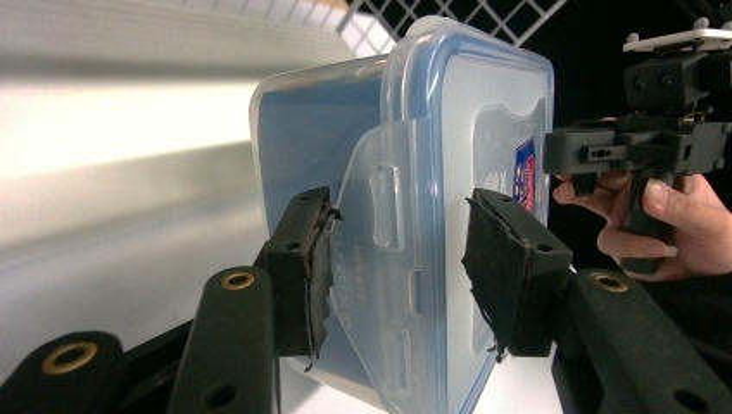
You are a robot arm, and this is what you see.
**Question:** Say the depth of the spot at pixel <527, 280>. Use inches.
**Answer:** About 2.8 in from the camera.

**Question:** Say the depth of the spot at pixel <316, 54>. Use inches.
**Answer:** About 13.8 in from the camera.

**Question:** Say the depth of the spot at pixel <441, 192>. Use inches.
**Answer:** About 3.6 in from the camera.

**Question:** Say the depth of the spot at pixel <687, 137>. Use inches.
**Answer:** About 8.3 in from the camera.

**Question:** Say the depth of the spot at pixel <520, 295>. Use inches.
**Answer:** About 2.9 in from the camera.

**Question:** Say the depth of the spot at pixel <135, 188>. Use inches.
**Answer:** About 6.9 in from the camera.

